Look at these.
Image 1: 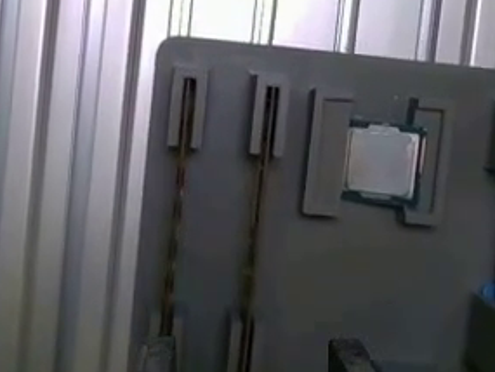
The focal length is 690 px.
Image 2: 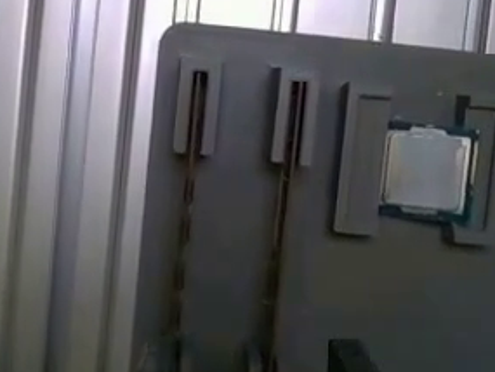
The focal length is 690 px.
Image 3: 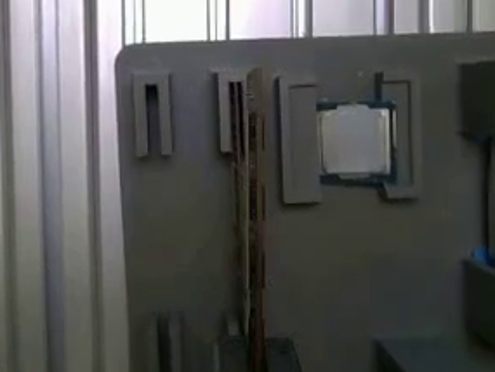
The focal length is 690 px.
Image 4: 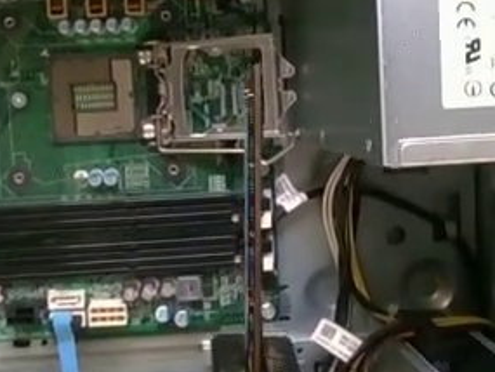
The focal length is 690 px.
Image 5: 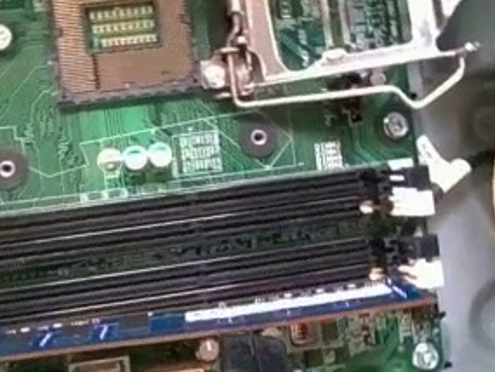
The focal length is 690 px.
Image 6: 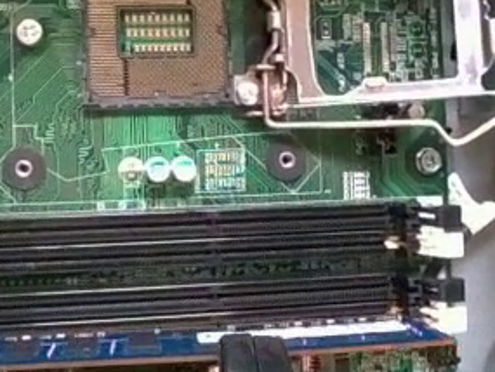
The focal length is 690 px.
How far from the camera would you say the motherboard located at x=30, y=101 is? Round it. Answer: 19 cm
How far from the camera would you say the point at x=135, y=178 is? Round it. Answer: 19 cm
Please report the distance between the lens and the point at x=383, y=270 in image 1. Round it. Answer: 33 cm
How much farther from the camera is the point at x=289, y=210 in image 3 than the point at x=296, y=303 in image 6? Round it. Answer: 12 cm
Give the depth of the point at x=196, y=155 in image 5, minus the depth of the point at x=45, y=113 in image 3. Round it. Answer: -10 cm
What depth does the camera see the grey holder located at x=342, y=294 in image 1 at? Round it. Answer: 33 cm
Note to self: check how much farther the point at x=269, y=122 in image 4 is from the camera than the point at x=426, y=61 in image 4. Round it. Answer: 12 cm
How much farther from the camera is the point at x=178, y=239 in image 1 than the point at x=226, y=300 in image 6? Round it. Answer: 12 cm
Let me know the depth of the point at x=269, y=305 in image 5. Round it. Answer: 20 cm
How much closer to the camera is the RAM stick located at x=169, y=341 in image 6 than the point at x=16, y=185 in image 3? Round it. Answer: 13 cm
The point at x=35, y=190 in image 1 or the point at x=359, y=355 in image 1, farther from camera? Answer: the point at x=35, y=190 in image 1
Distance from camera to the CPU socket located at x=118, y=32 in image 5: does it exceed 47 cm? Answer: no
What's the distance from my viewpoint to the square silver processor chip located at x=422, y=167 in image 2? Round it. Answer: 27 cm
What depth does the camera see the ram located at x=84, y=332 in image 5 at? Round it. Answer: 18 cm
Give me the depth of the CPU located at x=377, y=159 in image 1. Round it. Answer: 32 cm
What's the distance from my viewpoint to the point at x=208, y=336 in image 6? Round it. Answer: 19 cm
